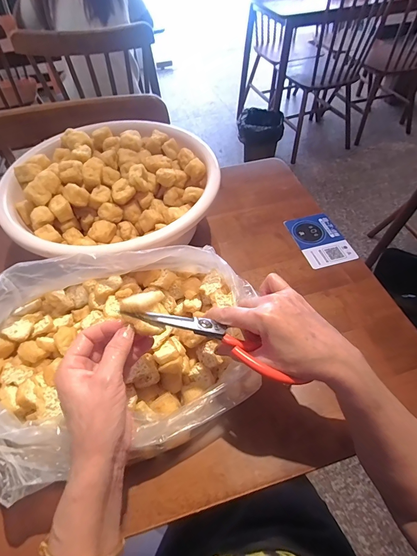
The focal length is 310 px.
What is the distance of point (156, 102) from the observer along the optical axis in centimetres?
67.0

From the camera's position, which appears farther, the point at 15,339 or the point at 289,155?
the point at 289,155

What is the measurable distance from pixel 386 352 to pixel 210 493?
294 millimetres

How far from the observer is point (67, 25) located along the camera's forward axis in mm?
1114

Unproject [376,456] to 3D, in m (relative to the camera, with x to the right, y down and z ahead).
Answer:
(0.176, 0.187, 0.325)

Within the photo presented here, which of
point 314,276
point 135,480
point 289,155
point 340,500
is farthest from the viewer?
point 289,155

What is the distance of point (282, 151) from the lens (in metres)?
2.25

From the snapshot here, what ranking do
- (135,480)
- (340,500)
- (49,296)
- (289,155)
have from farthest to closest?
(289,155) > (340,500) > (49,296) > (135,480)

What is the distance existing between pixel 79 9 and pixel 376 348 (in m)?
1.42

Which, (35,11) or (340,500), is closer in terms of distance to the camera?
(340,500)

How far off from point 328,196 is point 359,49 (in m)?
0.85

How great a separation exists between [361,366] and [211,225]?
0.39 metres

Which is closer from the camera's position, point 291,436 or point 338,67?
point 291,436

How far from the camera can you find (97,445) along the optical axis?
23.8 cm

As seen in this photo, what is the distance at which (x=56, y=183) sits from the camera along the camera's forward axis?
48.4 centimetres

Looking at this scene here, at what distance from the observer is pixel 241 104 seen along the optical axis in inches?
101.15

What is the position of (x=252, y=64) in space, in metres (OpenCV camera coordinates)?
(0.346, -1.667, 2.427)

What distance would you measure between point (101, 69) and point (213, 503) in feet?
4.19

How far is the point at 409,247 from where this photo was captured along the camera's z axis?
64.53 inches

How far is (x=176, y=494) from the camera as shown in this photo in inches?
13.39

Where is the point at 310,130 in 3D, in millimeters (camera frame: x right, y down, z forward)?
(829, -1205, 2534)

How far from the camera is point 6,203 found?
0.46m

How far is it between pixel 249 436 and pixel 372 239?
153.8cm
